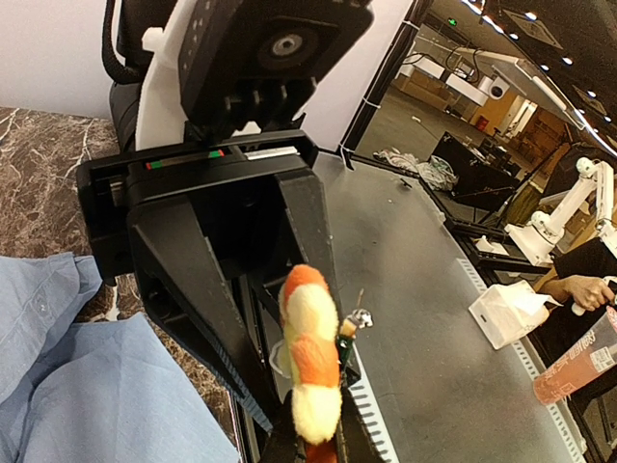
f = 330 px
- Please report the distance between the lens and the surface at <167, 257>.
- It's 9.1 cm away.
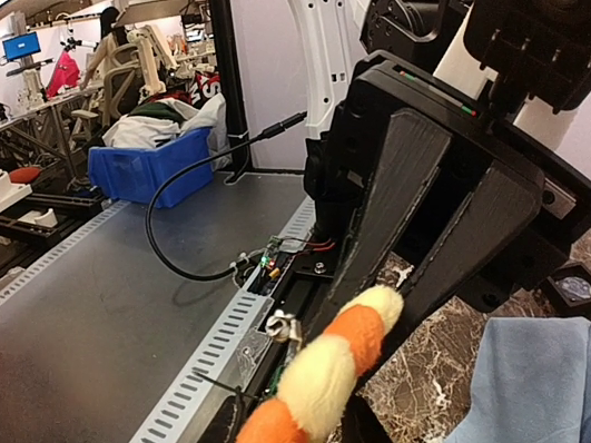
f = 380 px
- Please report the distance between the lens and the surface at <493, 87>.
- It's 10.4 cm away.
